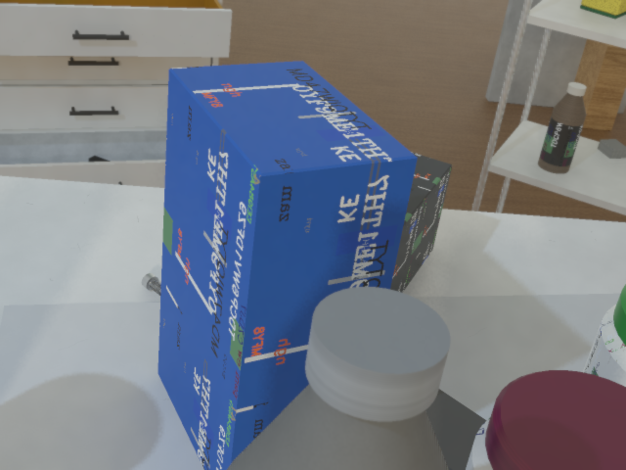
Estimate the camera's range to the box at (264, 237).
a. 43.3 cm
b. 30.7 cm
b. 30.7 cm
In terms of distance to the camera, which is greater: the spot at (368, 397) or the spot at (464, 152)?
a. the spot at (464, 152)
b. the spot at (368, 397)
a. the spot at (464, 152)
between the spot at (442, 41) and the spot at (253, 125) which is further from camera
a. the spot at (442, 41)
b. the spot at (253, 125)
a. the spot at (442, 41)
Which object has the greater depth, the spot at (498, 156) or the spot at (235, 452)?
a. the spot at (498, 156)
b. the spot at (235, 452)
a. the spot at (498, 156)
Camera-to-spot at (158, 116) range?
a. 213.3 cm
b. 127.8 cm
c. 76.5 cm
a. 213.3 cm
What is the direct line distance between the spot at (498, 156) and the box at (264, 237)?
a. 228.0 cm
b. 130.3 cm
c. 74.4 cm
b. 130.3 cm
